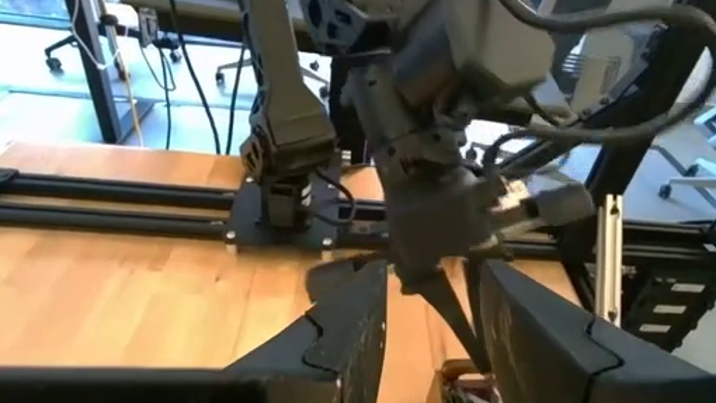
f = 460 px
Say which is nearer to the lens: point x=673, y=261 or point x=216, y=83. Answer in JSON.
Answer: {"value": "point x=673, y=261"}
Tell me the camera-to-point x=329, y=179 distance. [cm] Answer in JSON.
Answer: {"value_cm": 57.9}
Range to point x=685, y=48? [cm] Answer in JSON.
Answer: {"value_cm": 38.4}
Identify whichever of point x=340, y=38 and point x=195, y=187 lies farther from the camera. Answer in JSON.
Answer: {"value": "point x=195, y=187"}
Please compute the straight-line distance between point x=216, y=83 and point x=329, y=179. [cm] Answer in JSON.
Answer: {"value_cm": 220.0}
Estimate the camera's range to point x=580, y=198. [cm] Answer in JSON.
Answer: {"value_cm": 26.1}
